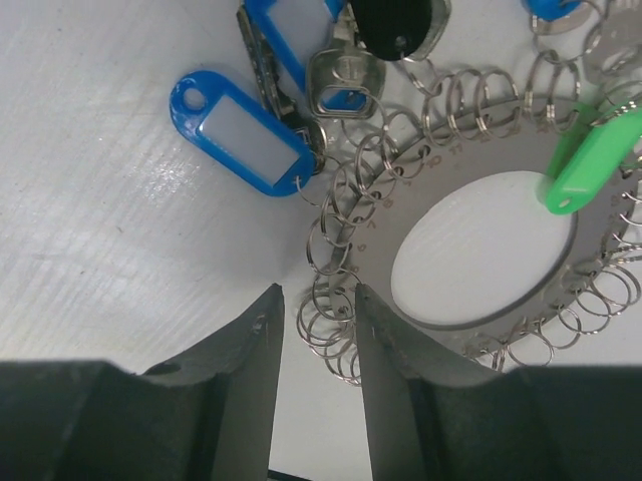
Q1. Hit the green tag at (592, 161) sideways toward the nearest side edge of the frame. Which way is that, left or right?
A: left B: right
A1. B

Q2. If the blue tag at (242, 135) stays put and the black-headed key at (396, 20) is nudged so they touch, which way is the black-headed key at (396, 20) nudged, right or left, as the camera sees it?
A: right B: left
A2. B

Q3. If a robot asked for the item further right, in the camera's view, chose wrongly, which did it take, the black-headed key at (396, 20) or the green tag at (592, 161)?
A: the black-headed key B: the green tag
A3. A

